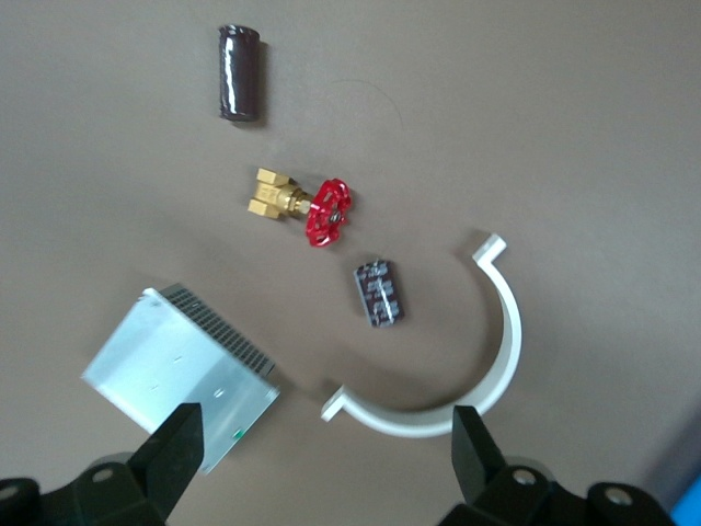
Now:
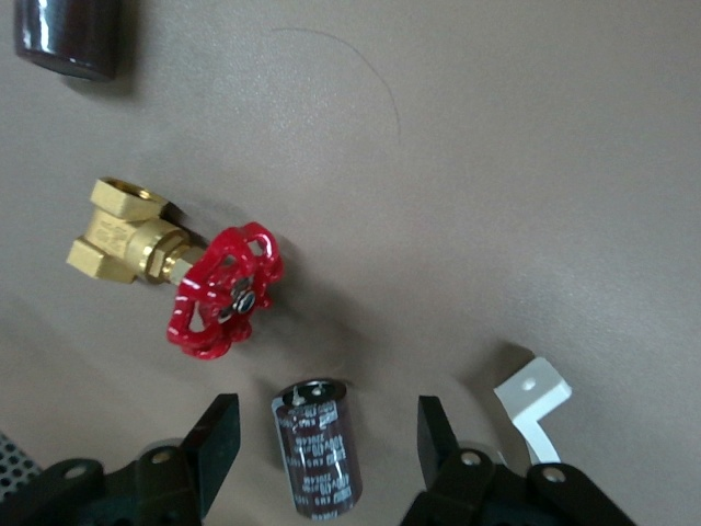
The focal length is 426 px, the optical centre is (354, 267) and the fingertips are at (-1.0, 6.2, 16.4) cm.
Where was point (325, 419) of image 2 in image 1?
[381, 272]
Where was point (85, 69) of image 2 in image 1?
[247, 117]
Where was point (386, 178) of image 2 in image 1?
[398, 149]
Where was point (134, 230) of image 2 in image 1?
[279, 190]
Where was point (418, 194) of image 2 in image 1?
[416, 155]
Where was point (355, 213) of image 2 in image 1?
[384, 169]
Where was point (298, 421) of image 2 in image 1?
[368, 274]
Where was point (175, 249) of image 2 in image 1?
[299, 196]
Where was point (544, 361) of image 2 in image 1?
[495, 235]
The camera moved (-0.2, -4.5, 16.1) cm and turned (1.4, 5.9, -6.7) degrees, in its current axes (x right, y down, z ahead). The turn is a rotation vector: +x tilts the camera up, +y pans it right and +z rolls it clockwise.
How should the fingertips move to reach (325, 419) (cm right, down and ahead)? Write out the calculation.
Same point in image 1: (381, 272)
Lens distortion: small
Corrected for the turn = (381, 272) rotated by (-1.4, -5.9, 6.7) degrees = (336, 283)
Parallax in y = 283 - 419 = -136 px
Pixels from centre = 283 - 267 = 16 px
Depth = (focal length * move down - pixels from centre * move ahead) / parallax = (426 * (-4.5) - 16 * 16.1) / (-136) = (-1917 - 257.6) / (-136) = -2174.6 / (-136) = 16.0 cm
Right of the camera = (x - centre x) * depth / focal length = (325 - 354) * 16.0 / 426 = -1.1 cm
Down from the camera = (y - centre y) * depth / focal length = (419 - 267) * 16.0 / 426 = 5.7 cm
Offset = (right, down, depth) - fingertips = (-1.1, 5.7, 16.0) - (-1.0, 6.2, 16.4) = (-0.1, -0.5, -0.4) cm
Between the fingers? yes
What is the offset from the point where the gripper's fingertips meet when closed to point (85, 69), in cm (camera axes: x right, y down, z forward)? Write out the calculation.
Same point in image 1: (247, 117)
Lens distortion: small
Corrected for the turn = (247, 117) rotated by (-1.4, -5.9, 6.7) degrees = (219, 110)
Parallax in x = 219 - 85 = 134 px
Pixels from centre = 219 - 354 = -135 px
Depth = (focal length * move right - pixels from centre * move ahead) / parallax = (426 * (-0.2) - (-135) * 16.1) / 134 = (-85.2 - (-2173.5)) / 134 = 2088.3 / 134 = 15.6 cm
Right of the camera = (x - centre x) * depth / focal length = (85 - 354) * 15.6 / 426 = -9.9 cm
Down from the camera = (y - centre y) * depth / focal length = (69 - 267) * 15.6 / 426 = -7.3 cm
Offset = (right, down, depth) - fingertips = (-9.9, -7.3, 15.6) - (-1.0, 6.2, 16.4) = (-8.9, -13.5, -0.8) cm
Between the fingers? no
